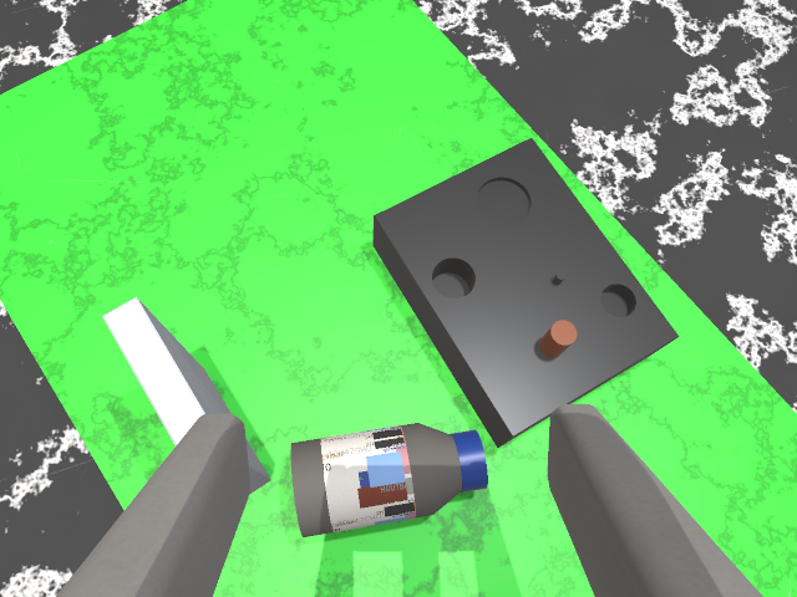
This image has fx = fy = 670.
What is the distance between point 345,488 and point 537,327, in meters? 0.129
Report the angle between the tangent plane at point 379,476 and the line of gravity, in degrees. 83
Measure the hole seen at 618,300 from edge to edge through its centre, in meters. 0.019
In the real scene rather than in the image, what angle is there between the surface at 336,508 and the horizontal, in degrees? 35
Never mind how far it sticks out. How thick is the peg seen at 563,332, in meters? 0.013
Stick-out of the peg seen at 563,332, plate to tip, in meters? 0.023
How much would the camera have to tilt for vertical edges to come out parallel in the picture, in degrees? 70
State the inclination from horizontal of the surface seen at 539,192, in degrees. 0
